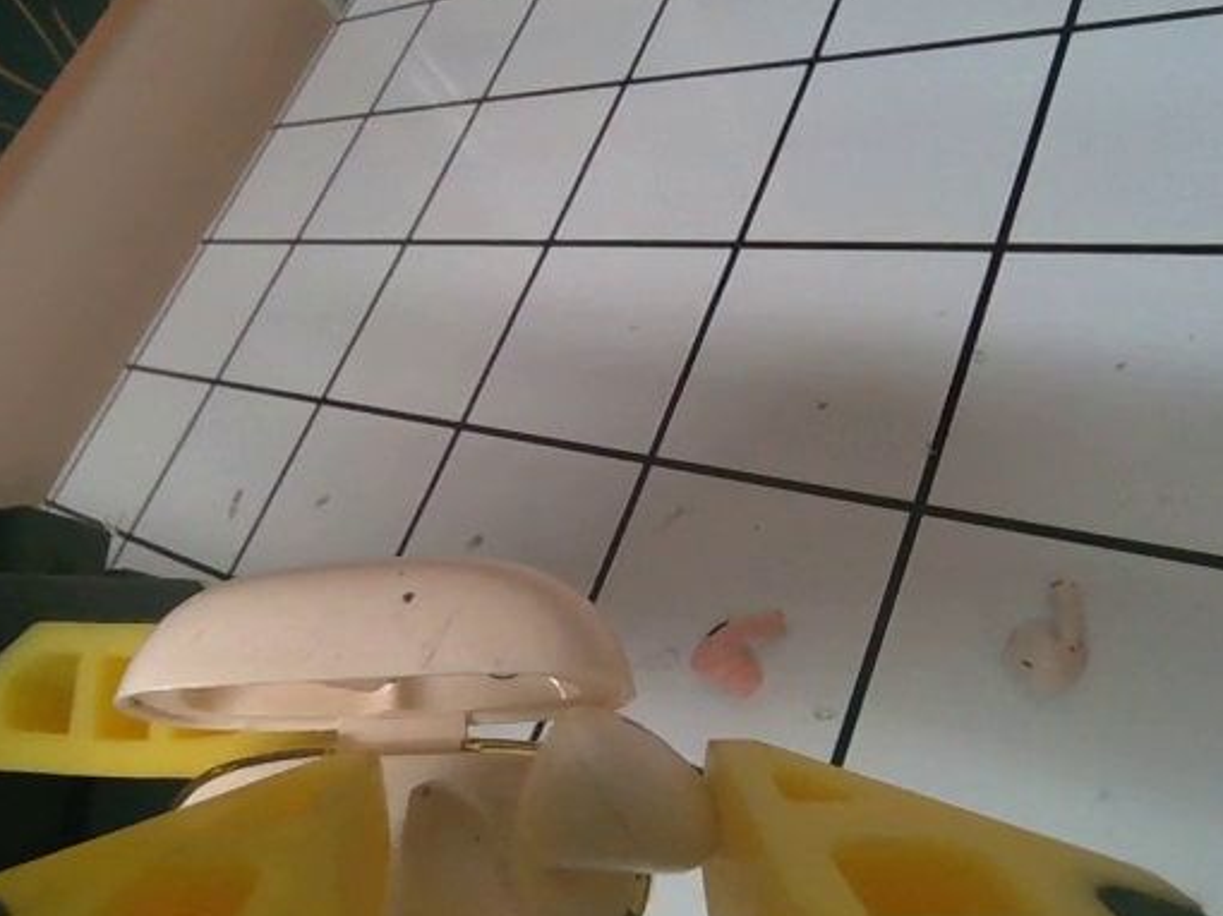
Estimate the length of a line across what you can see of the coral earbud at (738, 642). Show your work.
True size: about 2.7 cm
Opposite edges: (717, 689), (751, 615)
Apparent size = sqrt((751 - 717)^2 + (689 - 615)^2) = 81 px
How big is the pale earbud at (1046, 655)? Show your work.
True size: about 2.6 cm
Opposite edges: (1046, 598), (1046, 694)
Apparent size = 694 - 598 = 96 px
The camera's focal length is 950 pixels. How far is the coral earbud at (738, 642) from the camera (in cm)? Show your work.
Distance from the camera = focal length * true size / apparent size = 950 * 2.7 / 81 = 31.7 cm
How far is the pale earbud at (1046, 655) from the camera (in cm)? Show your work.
Distance from the camera = focal length * true size / apparent size = 950 * 2.6 / 96 = 25.7 cm
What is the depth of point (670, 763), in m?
0.089
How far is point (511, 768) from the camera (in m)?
0.099
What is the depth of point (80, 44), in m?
0.643
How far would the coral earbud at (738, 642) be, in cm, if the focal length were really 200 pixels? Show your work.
Distance from the camera = focal length * true size / apparent size = 200 * 2.7 / 81 = 6.7 cm
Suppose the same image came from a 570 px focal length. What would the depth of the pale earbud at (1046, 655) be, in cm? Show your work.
Distance from the camera = focal length * true size / apparent size = 570 * 2.6 / 96 = 15.4 cm
